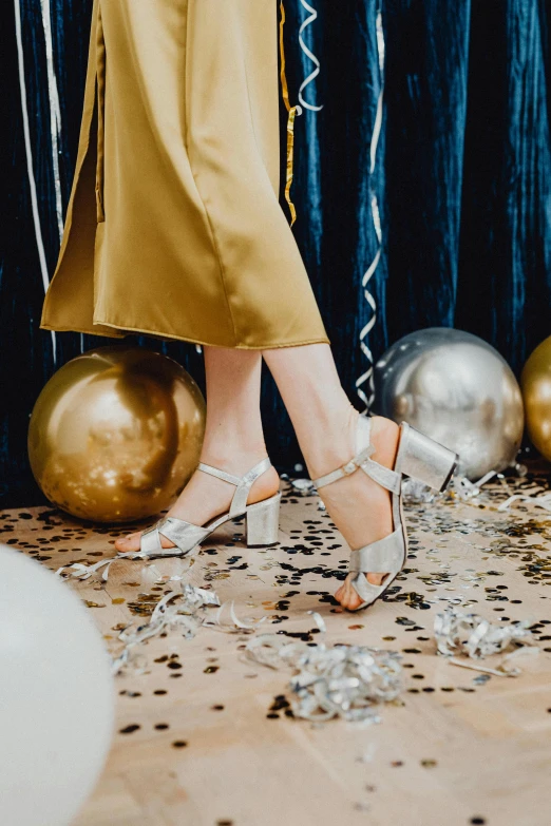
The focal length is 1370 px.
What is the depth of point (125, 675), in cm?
147.6
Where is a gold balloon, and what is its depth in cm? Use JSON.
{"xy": [115, 435], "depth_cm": 189.0}
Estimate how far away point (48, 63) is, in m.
2.10
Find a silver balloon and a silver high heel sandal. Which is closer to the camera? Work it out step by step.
Silver balloon: pixel (454, 396), depth ≈ 215.4 cm
Silver high heel sandal: pixel (406, 464), depth ≈ 162.5 cm
Compare the depths: 162.5 < 215.4
Closer: silver high heel sandal
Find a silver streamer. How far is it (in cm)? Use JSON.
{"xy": [378, 233], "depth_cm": 236.7}
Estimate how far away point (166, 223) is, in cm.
161.4
